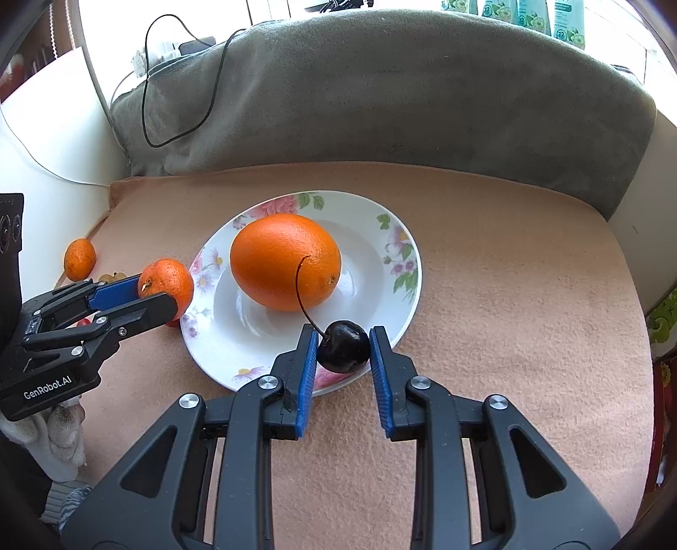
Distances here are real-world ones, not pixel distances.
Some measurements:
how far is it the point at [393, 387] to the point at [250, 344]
120 mm

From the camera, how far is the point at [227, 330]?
173 mm

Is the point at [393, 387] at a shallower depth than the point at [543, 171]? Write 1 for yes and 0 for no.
1

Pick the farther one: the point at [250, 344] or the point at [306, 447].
The point at [250, 344]

